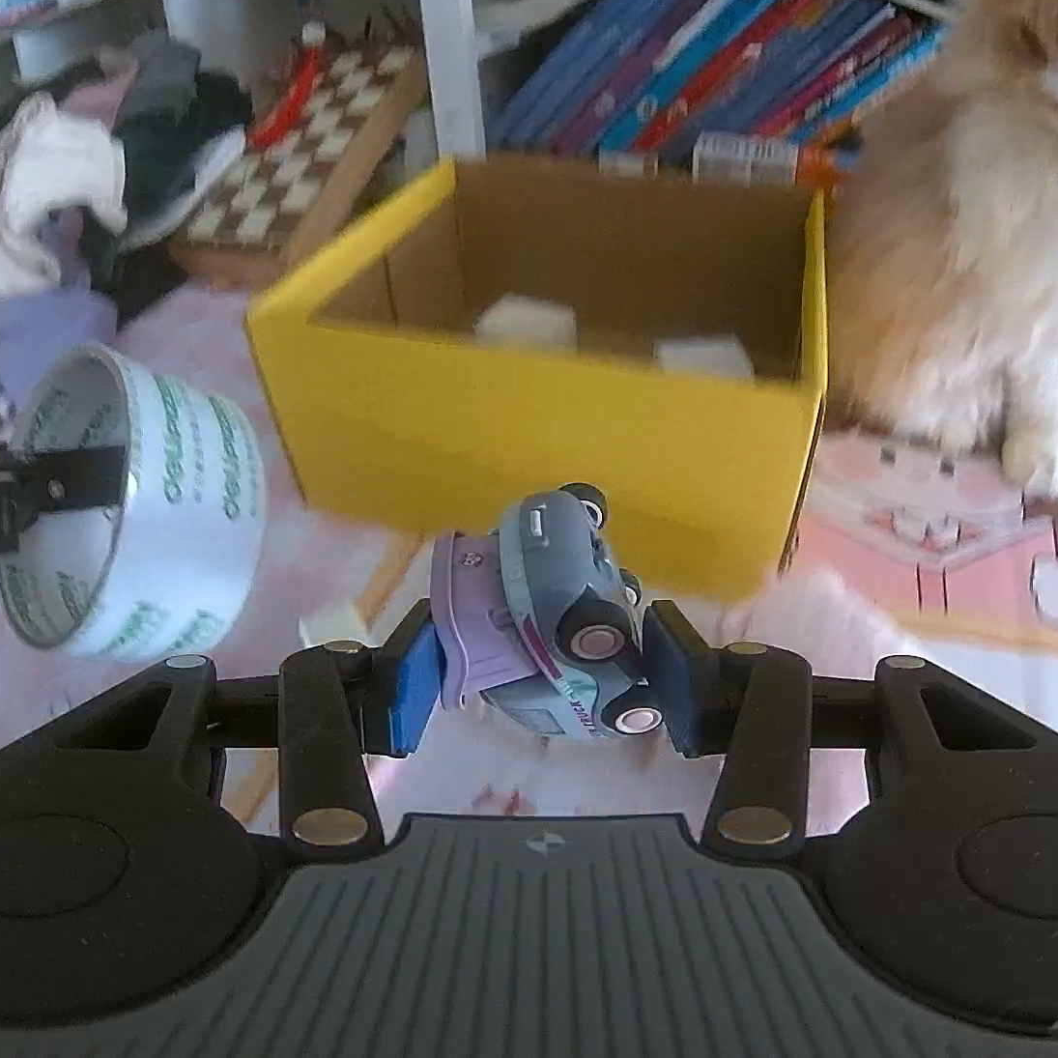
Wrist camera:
Query: Which one is farther, camera-wise: the chessboard or the toy car?
Result: The chessboard.
Query: Check whether the toy car measures more than 0.9 in from side to side. Reply YES or NO.
Result: YES.
